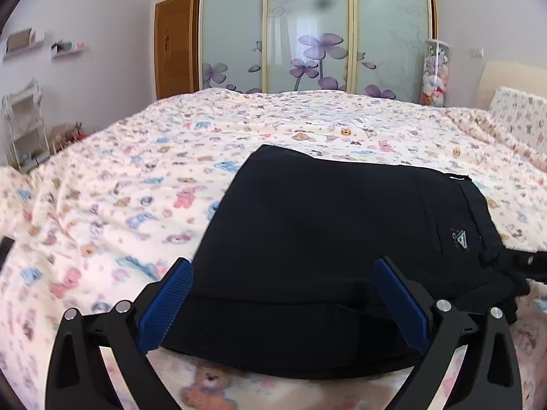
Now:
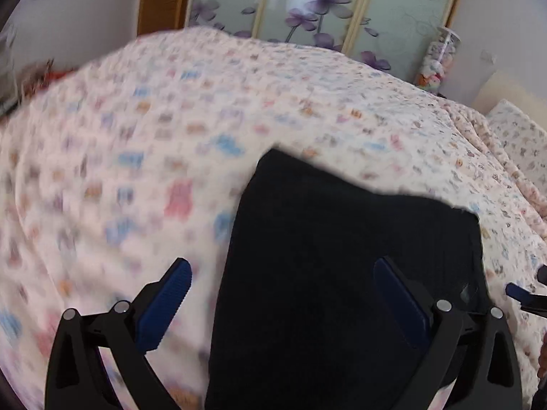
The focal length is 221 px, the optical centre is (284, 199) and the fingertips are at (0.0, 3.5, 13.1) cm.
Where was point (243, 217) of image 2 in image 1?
[229, 199]
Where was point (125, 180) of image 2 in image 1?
[147, 191]
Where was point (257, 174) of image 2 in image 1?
[245, 164]
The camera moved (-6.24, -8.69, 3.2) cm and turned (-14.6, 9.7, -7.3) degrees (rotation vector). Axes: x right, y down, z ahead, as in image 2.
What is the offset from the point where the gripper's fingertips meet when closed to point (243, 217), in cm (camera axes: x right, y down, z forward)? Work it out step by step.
Match in image 1: (229, 199)
Lens distortion: small
Without the rotation = (229, 199) rotated by (14.6, -9.7, 7.3) degrees = (188, 129)
Shift in y = 129 − 217 = -88 px
Pixels from centre = 129 − 199 = -70 px
Depth = (focal length × move down − pixels from centre × move ahead) / shift = (221 × (-8.69) − (-70) × 3.2) / (-88) = (-1920.49 − (-224)) / (-88) = -1696.49 / (-88) = 19.3 cm
Right of the camera = (x − centre x) × depth / focal length = (243 − 284) × 19.3 / 221 = -3.6 cm
Down from the camera = (y − centre y) × depth / focal length = (217 − 199) × 19.3 / 221 = 1.6 cm
From the fingertips = (right, down, depth) − fingertips = (-3.6, 1.6, 19.3) − (0.0, 3.5, 13.1) = (-3.6, -1.9, 6.2) cm
Would closing now pinch that exact spot? no
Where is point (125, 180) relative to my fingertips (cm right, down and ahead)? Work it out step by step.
Match in image 1: (147, 191)
Lens distortion: large, but it mostly cancels out here
Without the rotation = (147, 191) rotated by (14.6, -9.7, 7.3) degrees = (85, 103)
Shift in y = 103 − 180 = -77 px
Pixels from centre = 103 − 199 = -96 px
Depth = (focal length × move down − pixels from centre × move ahead) / shift = (221 × (-8.69) − (-96) × 3.2) / (-77) = (-1920.49 − (-307.2)) / (-77) = -1613.29 / (-77) = 21.0 cm
Right of the camera ≈ -18.8 cm
Down from the camera ≈ -2.2 cm
From the fingertips = (right, down, depth) − fingertips = (-18.8, -2.2, 21.0) − (0.0, 3.5, 13.1) = (-18.8, -5.7, 7.9) cm
Would closing now pinch that exact spot? no
